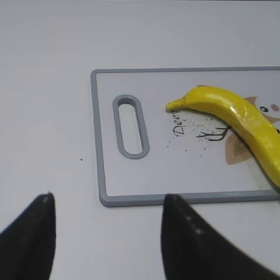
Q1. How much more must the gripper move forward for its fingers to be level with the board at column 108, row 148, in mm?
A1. Looks like 282 mm.

